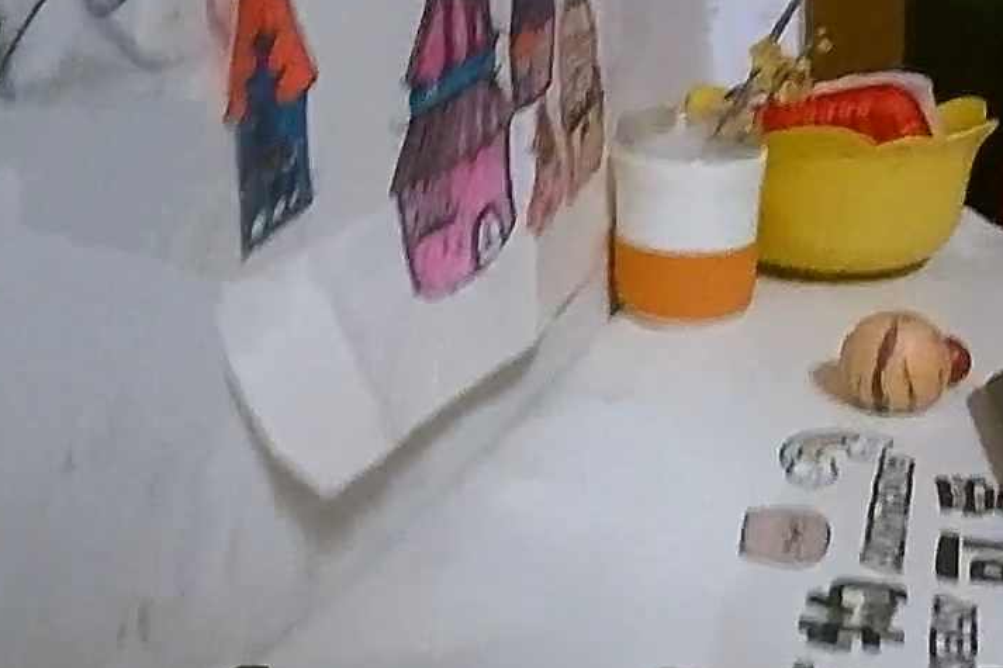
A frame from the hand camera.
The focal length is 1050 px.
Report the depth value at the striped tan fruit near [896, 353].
44.7 cm.
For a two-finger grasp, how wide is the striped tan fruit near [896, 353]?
5.1 cm.
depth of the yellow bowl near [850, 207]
58.8 cm.
